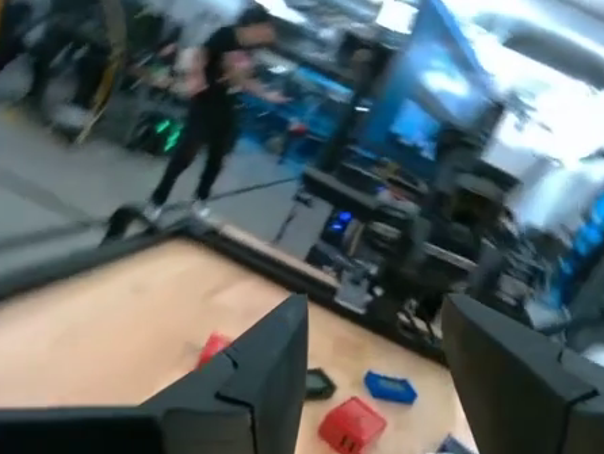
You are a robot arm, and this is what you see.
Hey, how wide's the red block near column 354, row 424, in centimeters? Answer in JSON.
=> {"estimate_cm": 5.6}
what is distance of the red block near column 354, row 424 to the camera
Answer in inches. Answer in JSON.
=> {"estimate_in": 16.4}
